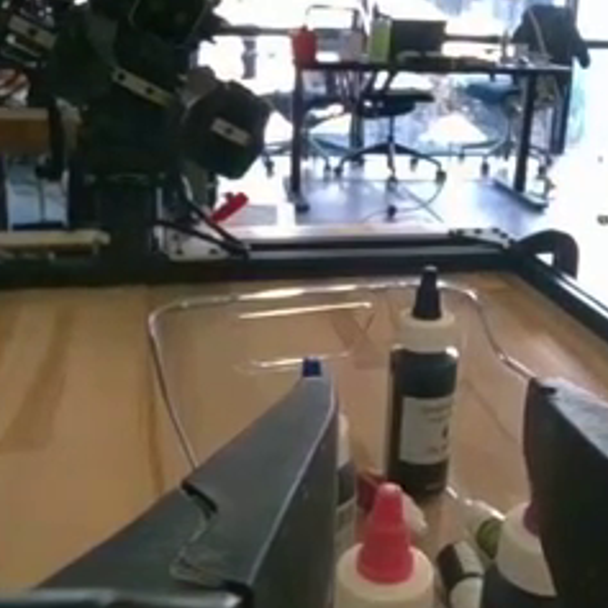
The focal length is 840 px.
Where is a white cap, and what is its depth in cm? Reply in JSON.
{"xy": [519, 557], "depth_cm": 24.5}
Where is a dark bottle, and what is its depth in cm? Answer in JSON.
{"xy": [422, 357], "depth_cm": 41.2}
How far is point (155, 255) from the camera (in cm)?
73.5
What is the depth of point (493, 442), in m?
0.504
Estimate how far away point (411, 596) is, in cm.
22.2
